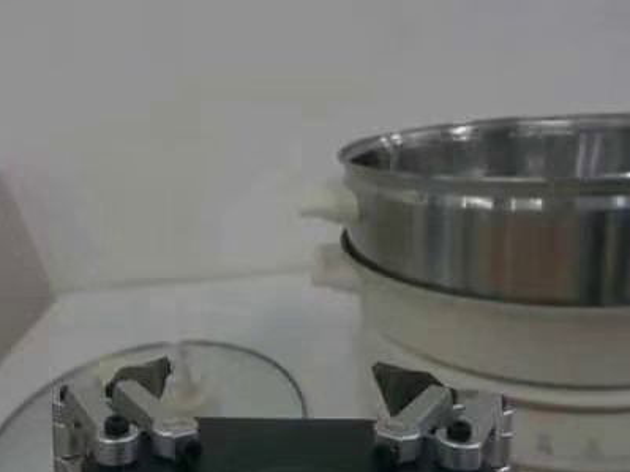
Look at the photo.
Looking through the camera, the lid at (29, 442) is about forty-five centimetres away.
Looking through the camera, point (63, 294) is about seventy-eight centimetres away.
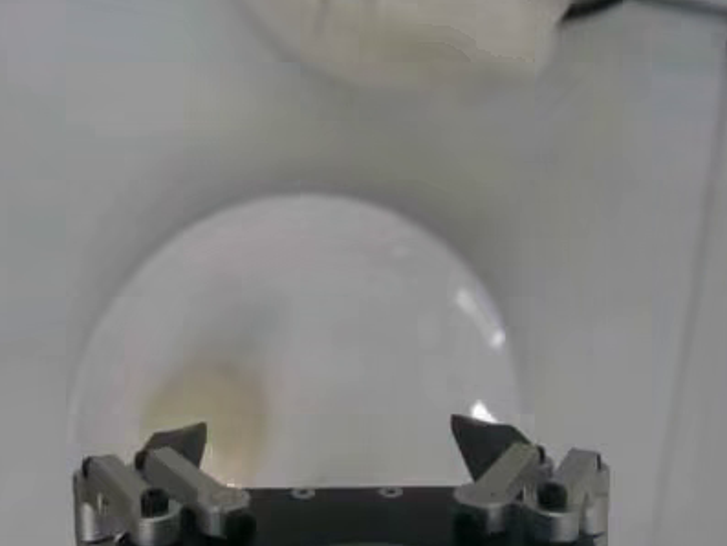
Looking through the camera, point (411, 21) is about twenty-four centimetres away.
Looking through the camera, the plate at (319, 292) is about forty-one centimetres away.
